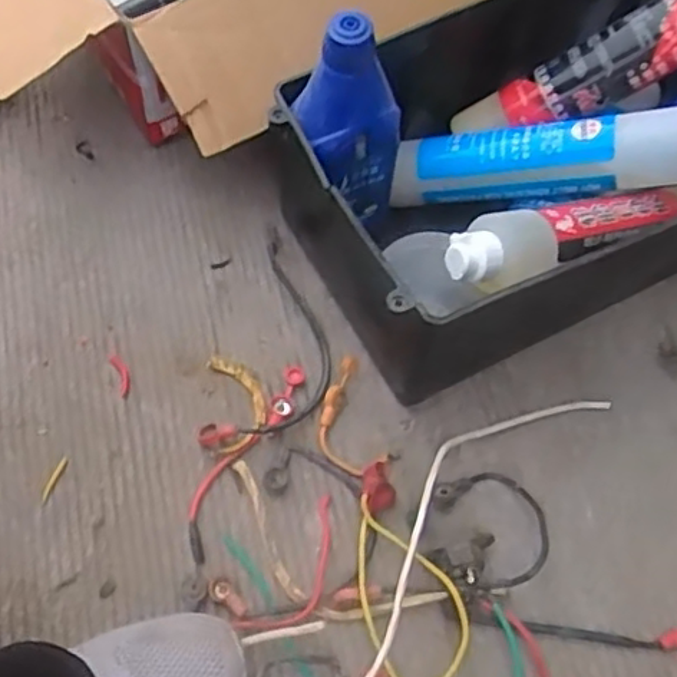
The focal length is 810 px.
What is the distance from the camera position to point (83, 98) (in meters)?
0.697

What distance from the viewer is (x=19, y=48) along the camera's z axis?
0.571 metres

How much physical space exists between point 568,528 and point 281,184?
326mm

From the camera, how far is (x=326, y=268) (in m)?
0.630

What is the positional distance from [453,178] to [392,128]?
0.084m

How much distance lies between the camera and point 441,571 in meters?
0.499

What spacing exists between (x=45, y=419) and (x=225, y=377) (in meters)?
0.132

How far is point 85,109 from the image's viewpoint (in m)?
0.696

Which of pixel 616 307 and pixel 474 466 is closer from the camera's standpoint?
pixel 474 466

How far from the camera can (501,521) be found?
0.552m

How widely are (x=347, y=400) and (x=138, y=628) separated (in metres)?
0.209

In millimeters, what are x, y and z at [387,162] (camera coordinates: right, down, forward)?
(34, -122, 567)

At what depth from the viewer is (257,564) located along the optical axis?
525 millimetres

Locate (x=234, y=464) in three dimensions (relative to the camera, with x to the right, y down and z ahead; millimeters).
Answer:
(-72, 86, 552)

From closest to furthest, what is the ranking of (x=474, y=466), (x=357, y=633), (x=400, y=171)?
(x=357, y=633), (x=474, y=466), (x=400, y=171)

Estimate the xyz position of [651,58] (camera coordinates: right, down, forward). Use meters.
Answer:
(0.217, -0.195, 0.585)

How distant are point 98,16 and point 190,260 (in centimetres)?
18.8

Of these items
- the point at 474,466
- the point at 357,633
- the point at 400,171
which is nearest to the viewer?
the point at 357,633

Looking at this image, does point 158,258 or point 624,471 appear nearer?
point 624,471

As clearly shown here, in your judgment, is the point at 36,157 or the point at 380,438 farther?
the point at 36,157

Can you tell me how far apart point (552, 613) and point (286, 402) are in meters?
0.222

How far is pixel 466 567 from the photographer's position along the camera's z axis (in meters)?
0.506

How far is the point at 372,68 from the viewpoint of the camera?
0.498m
